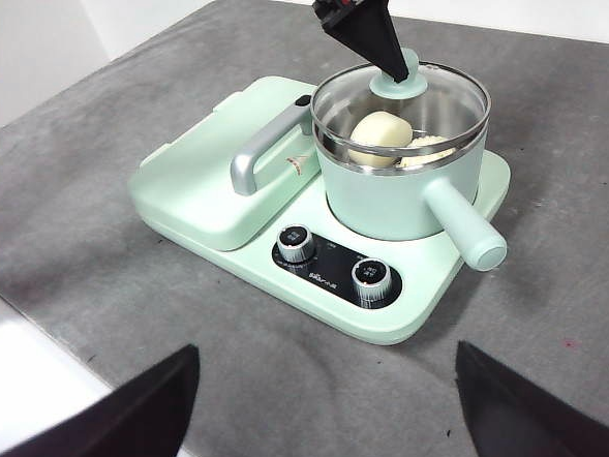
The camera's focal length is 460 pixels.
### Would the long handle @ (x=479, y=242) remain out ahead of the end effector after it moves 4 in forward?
yes

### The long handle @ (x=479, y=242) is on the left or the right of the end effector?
For the long handle @ (x=479, y=242), it's right.

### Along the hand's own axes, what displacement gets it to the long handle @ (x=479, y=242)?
It's 4.3 in right, 1.8 in down and 8.3 in forward.

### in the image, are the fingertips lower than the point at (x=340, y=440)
No.

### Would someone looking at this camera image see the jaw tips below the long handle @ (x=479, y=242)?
Yes.

